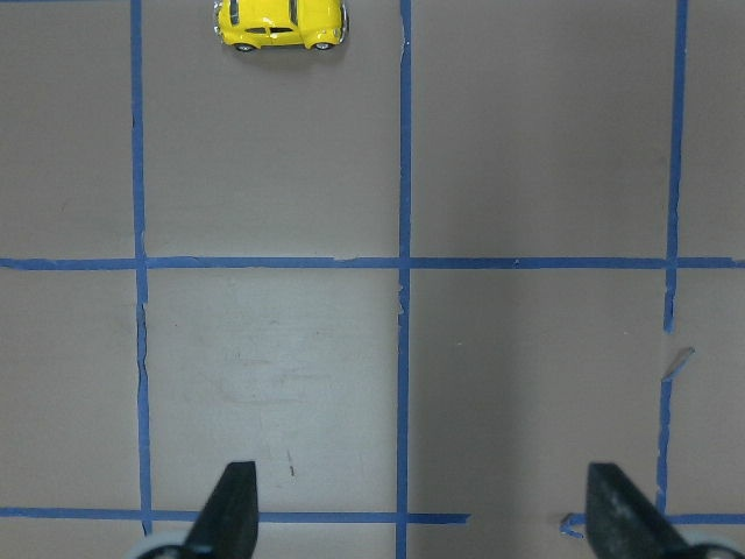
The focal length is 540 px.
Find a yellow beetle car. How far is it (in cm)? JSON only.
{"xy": [249, 26], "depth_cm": 45.7}
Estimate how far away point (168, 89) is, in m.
0.487
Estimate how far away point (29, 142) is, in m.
0.491
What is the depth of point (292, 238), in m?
0.494
